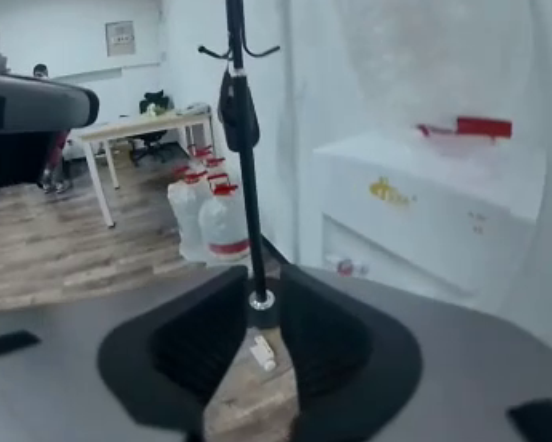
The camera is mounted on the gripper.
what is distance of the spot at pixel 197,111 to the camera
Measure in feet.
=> Estimated at 5.7 ft.
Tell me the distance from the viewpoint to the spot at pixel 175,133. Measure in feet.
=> The spot at pixel 175,133 sits about 11.8 ft away.
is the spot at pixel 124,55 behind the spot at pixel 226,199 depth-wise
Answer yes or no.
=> yes
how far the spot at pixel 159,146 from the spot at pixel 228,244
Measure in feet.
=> Best guess: 10.2 ft.
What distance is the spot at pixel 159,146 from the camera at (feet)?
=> The camera is 11.5 ft from the spot at pixel 159,146.
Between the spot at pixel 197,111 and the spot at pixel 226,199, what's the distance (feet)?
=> About 3.4 ft apart.
